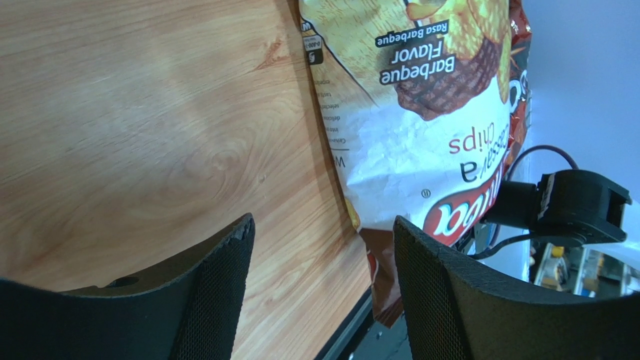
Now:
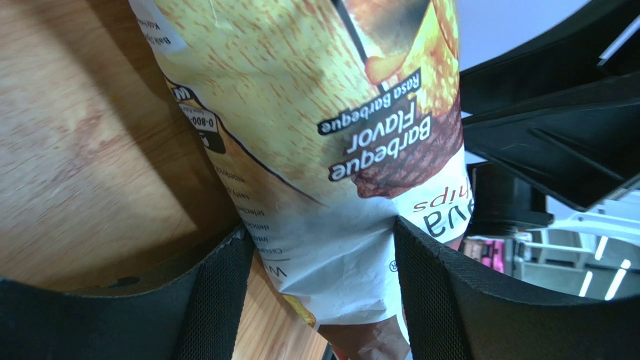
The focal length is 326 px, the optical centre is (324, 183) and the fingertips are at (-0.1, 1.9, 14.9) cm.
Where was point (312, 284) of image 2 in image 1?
[361, 186]
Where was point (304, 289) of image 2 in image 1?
[355, 188]
